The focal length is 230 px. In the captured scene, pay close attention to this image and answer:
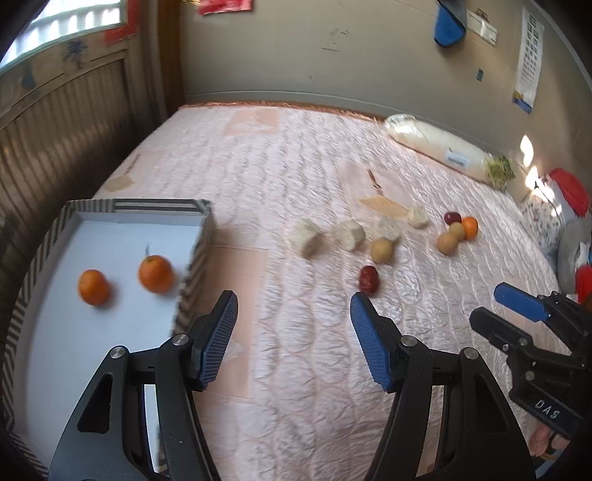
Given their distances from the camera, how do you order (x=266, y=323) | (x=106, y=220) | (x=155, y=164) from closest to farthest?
(x=266, y=323) < (x=106, y=220) < (x=155, y=164)

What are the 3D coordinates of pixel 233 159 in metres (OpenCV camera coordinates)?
(-0.086, -0.119, 0.308)

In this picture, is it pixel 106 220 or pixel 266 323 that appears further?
pixel 106 220

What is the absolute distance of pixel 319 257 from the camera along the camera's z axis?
21.6 centimetres

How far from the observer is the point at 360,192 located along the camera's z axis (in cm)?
28.7

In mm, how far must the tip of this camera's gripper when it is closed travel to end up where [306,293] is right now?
63

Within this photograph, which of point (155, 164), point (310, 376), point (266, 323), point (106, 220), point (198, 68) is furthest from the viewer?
point (198, 68)

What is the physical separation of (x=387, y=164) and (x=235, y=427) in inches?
15.87

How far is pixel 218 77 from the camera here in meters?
0.560

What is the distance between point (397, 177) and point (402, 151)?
11.3 centimetres

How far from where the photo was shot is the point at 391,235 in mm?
224

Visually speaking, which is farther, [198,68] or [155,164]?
[198,68]

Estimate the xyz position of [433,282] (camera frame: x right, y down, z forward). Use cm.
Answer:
(15.0, 4.3, 20.7)

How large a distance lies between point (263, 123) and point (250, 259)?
31.7cm

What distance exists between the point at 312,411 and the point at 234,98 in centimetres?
79.1

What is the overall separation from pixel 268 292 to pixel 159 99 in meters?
0.678

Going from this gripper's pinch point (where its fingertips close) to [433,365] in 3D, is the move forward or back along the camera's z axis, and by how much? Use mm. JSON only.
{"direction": "back", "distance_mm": 68}

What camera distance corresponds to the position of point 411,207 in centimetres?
28.2

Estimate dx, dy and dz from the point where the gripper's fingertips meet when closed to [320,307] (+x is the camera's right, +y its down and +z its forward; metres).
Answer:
(0.024, 0.020, 0.054)

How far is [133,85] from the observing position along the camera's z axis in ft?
1.222

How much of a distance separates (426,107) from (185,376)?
0.912 m

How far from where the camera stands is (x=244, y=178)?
283 millimetres

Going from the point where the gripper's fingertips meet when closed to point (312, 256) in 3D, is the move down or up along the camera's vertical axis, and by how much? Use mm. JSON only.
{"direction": "up", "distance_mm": 21}

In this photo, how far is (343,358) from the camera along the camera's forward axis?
15.8 centimetres

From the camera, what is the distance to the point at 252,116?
422mm

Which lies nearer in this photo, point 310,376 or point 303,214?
point 310,376

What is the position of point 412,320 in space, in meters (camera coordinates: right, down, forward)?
(0.110, 0.072, 0.180)
